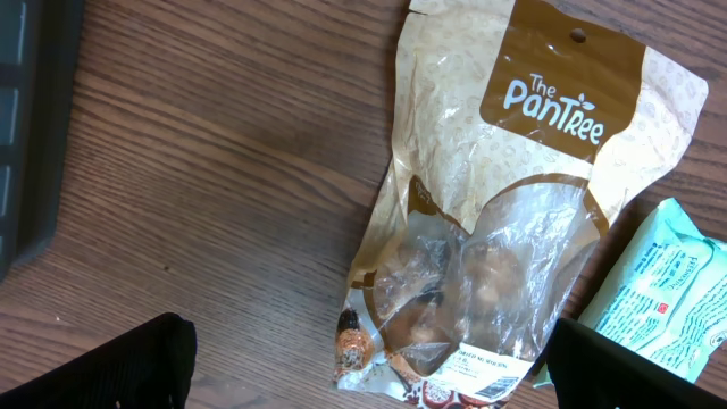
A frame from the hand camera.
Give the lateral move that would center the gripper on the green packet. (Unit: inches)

6.0 right

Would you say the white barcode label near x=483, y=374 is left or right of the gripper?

right

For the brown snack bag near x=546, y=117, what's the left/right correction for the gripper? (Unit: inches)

3.2 right

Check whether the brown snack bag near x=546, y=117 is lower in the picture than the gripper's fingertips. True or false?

False.

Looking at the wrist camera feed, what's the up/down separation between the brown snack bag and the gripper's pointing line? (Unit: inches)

1.4 up

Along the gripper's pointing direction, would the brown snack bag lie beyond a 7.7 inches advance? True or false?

False.

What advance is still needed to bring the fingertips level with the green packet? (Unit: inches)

3.0

